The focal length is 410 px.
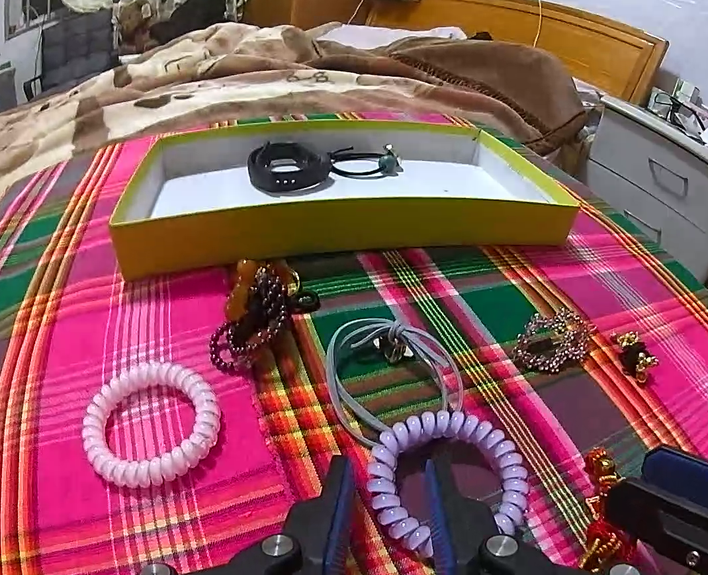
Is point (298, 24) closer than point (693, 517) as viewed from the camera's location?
No

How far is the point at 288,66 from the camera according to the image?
1.01m

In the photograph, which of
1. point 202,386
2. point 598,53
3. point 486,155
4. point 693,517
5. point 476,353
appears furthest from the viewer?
point 598,53

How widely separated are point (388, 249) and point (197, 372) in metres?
0.12

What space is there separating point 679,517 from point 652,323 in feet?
0.54

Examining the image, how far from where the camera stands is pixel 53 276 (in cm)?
19.7

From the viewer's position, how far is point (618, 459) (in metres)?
0.13

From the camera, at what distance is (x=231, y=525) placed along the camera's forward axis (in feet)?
0.35

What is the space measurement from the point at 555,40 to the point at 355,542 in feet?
5.05

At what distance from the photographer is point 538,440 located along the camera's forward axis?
0.14m

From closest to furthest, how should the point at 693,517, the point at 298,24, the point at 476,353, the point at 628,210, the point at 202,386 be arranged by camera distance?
1. the point at 693,517
2. the point at 202,386
3. the point at 476,353
4. the point at 628,210
5. the point at 298,24

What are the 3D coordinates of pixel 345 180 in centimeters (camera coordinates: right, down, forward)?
(-0.7, -7.9, 29.3)

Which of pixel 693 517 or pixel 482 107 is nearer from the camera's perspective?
pixel 693 517

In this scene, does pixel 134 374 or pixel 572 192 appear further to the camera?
pixel 572 192

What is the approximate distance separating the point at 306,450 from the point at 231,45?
1.40m

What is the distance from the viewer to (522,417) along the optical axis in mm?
145

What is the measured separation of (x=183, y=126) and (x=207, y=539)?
64.9cm

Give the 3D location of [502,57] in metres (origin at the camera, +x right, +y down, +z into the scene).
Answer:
(0.338, -0.583, 0.839)

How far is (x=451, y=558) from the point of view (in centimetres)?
6.7

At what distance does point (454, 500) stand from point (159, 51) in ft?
5.10

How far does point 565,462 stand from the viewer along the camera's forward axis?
5.07 inches

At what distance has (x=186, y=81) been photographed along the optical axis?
0.93m

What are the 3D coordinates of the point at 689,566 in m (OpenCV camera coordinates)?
(0.095, 0.074, 0.064)
